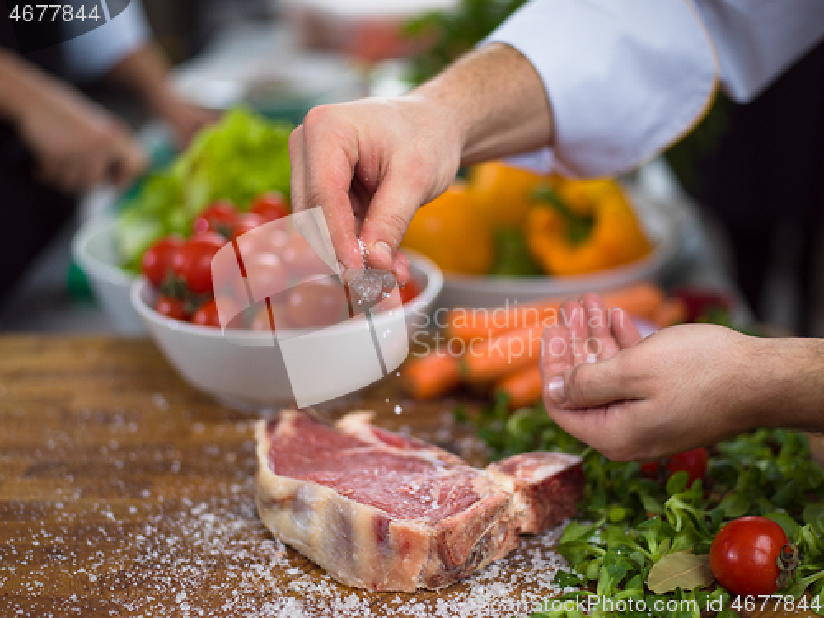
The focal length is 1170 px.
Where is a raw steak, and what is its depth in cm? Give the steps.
Pixel: (399, 500)
Endpoints: (257, 486), (567, 516)
Size in pixels = √((567 - 257)² + (516 - 486)²) = 311 px
Physical size ≈ 17.5 cm
Depth = focal length · physical size / size in pixels = 1170 · 17.5 / 311 = 65.8 cm
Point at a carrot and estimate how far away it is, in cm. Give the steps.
Pixel: (546, 312)
Endpoints: (445, 328), (664, 295)
Size in pixels = √((664 - 445)² + (328 - 295)²) = 221 px
Physical size ≈ 16.6 cm
Depth = focal length · physical size / size in pixels = 1170 · 16.6 / 221 = 87.9 cm
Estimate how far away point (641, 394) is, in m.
0.618
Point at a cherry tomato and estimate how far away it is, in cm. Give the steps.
Pixel: (749, 556)
Endpoints: (727, 589), (773, 521)
Size in pixels = √((773 - 727)² + (589 - 521)²) = 82 px
Physical size ≈ 4.2 cm
Depth = focal length · physical size / size in pixels = 1170 · 4.2 / 82 = 59.9 cm
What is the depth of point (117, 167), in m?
1.103
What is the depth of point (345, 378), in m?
0.695
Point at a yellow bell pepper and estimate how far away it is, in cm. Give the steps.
Pixel: (584, 228)
Endpoints: (526, 228), (643, 231)
Size in pixels = √((643 - 526)² + (231 - 228)²) = 117 px
Physical size ≈ 9.8 cm
Depth = focal length · physical size / size in pixels = 1170 · 9.8 / 117 = 98.0 cm
